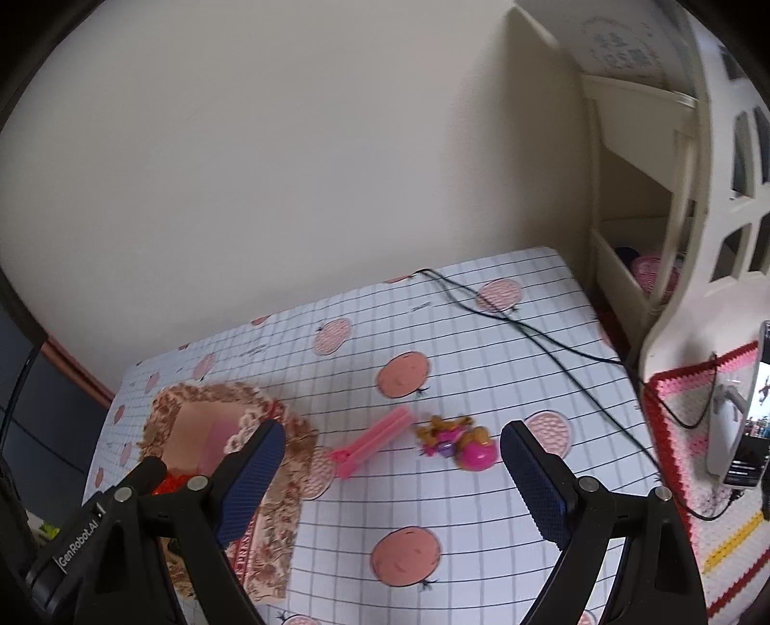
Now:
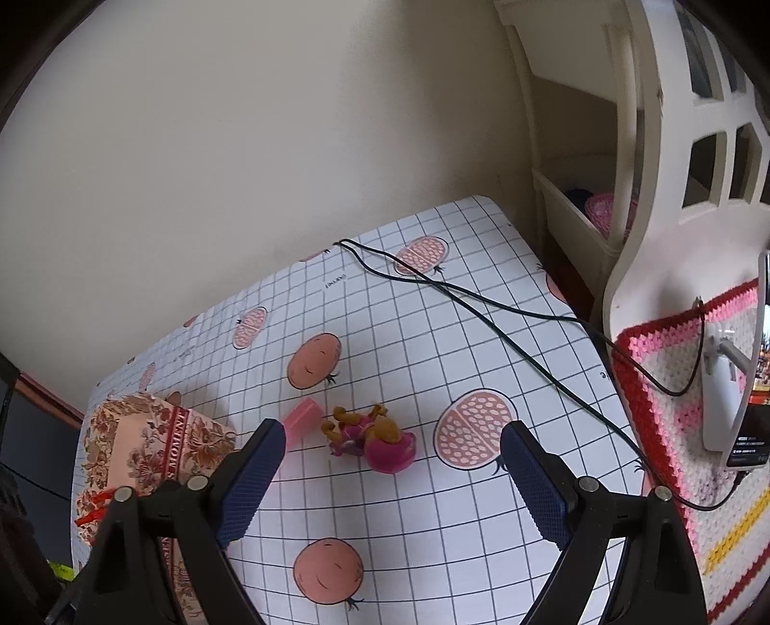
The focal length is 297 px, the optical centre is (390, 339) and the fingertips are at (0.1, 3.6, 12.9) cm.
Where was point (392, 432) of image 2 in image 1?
[485, 438]
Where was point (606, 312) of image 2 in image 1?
[642, 359]
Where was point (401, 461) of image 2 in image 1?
[486, 462]
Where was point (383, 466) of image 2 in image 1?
[476, 463]
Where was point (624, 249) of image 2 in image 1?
[663, 313]
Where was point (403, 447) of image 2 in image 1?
[490, 450]
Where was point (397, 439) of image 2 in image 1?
[489, 443]
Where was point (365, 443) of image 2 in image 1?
[461, 446]
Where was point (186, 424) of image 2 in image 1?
[282, 418]
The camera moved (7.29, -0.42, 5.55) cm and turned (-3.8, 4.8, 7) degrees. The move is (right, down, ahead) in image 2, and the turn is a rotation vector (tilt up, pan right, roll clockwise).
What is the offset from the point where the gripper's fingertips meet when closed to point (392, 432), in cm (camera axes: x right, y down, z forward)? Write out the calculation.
Match in image 1: (485, 438)
Lens distortion: too large to triangulate
Depth ≈ 20.3 cm
Right of the camera ≈ 0.2 cm
Down from the camera ≈ 6.6 cm
Offset = (right, down, depth) − fingertips = (0.2, 6.6, 20.3) − (0.1, 3.6, 12.9) = (0.1, 3.0, 7.4) cm
Between the fingers? no
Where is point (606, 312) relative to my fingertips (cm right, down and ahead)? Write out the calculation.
Match in image 1: (642, 359)
Lens distortion: too large to triangulate
Depth ≈ 20.9 cm
Right of the camera ≈ 19.0 cm
Down from the camera ≈ -2.4 cm
Offset = (right, down, depth) − fingertips = (19.0, -2.4, 20.9) − (0.1, 3.6, 12.9) = (18.9, -6.0, 8.0) cm
Between the fingers? no
